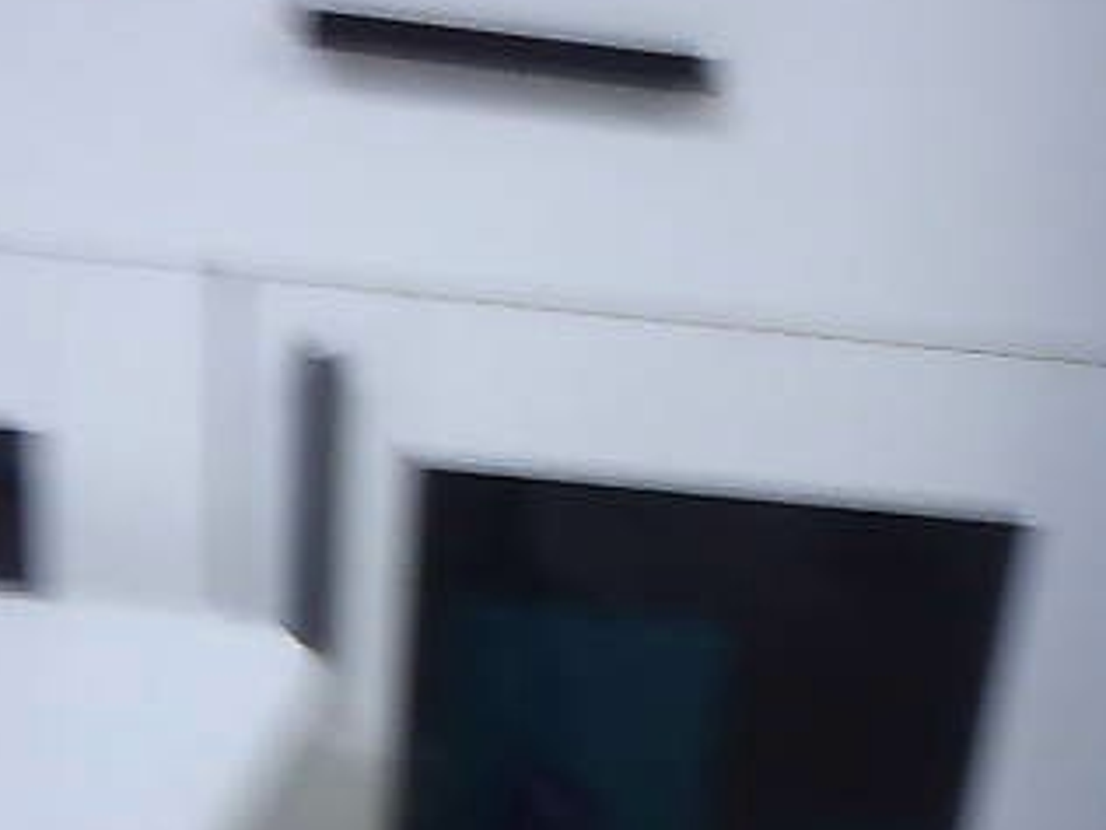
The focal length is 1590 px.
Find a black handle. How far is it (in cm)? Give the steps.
Position in the image: (337, 29)
Opposite edges: (301, 26), (710, 76)
Size in the image = √((710 - 301)² + (76 - 26)²) = 412 px
Actual size ≈ 14.7 cm
Distance = focal length × actual size / size in the image = 1590 × 14.7 / 412 = 56.7 cm
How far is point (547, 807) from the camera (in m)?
0.719
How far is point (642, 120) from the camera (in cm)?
59.4
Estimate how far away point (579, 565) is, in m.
0.671
